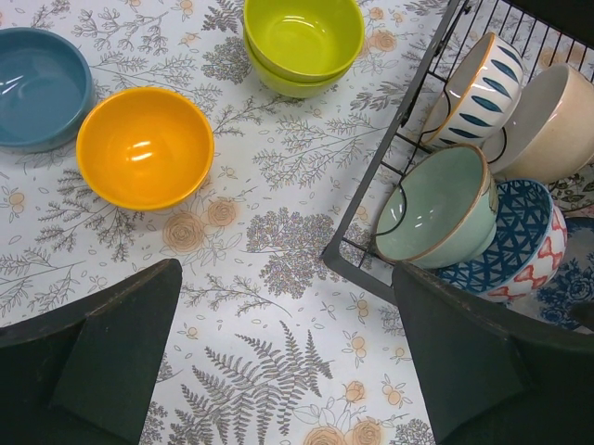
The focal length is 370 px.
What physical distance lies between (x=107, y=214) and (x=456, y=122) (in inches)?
12.91

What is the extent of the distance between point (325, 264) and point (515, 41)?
38.3cm

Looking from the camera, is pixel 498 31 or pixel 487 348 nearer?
pixel 487 348

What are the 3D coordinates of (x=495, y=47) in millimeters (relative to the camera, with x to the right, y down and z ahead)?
(170, -148, 298)

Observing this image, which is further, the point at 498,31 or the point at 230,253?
the point at 498,31

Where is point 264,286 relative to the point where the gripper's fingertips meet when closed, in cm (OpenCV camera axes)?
(-2.2, 3.9, 19.9)

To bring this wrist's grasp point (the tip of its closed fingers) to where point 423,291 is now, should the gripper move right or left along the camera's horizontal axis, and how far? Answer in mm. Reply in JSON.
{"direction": "right", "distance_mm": 45}

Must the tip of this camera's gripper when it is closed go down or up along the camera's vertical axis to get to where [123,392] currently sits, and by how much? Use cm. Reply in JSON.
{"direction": "down", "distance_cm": 2.9}

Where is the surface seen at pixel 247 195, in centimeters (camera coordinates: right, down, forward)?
(-4.2, -3.1, 36.6)

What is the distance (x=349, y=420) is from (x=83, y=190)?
1.082 ft

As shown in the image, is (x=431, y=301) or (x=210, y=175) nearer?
(x=431, y=301)

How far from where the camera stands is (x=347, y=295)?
1.170 feet

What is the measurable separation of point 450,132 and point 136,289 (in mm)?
302

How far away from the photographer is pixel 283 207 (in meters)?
0.368

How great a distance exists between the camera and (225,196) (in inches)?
14.28

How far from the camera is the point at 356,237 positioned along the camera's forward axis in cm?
37.1

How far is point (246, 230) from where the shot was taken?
1.173 ft

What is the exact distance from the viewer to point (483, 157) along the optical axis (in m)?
0.274

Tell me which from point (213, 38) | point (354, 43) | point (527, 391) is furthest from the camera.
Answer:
point (213, 38)

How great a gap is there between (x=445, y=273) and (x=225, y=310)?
20.8cm

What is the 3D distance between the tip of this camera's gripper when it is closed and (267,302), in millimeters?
205

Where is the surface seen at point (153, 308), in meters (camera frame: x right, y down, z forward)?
(-0.046, 0.028, 0.122)

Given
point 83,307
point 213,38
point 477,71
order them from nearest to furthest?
point 83,307 < point 477,71 < point 213,38

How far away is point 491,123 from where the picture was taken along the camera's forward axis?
30.9 cm

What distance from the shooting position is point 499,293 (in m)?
0.279

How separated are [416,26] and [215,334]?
42.3 cm

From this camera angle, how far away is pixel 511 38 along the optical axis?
0.456 meters
